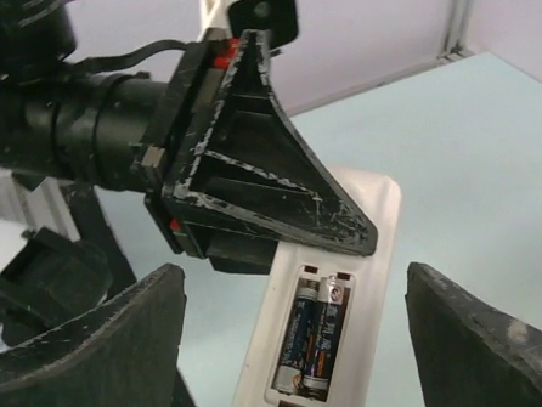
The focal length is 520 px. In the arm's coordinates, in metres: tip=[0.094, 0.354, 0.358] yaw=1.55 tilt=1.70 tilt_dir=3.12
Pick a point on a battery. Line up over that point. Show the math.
Battery: at (305, 303)
Going straight down, the gripper lands at: (301, 383)
Error right in the picture ≈ 0.002 m
Error up in the picture ≈ 0.029 m
Picture right, in the arm's axes = (cos(yaw), sin(yaw)) = (cos(1.55), sin(1.55)) = (0.021, 1.000)
Picture up, in the arm's axes = (-sin(yaw), cos(yaw)) = (-1.000, 0.021)
Move = error right × picture right + error up × picture up = 0.002 × (0.021, 1.000) + 0.029 × (-1.000, 0.021) = (-0.029, 0.003) m
New position = tip + move = (0.094, 0.354) + (-0.029, 0.003) = (0.065, 0.357) m
Length of the move = √((-0.029)² + 0.003²) = 0.029 m
Already lined up (within 0.02 m)? 0.029 ≥ 0.02, so no
